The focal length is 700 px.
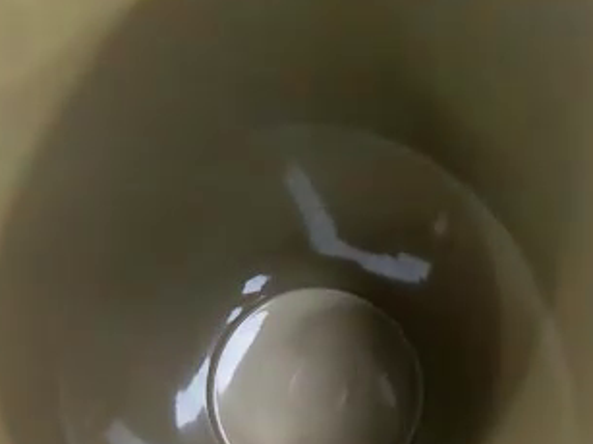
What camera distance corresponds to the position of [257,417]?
6.08 inches

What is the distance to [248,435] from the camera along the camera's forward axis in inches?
6.03

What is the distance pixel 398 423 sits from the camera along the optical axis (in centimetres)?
15.3

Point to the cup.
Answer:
(263, 240)

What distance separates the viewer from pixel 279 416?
0.15 metres

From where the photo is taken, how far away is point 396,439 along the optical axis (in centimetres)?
15.1
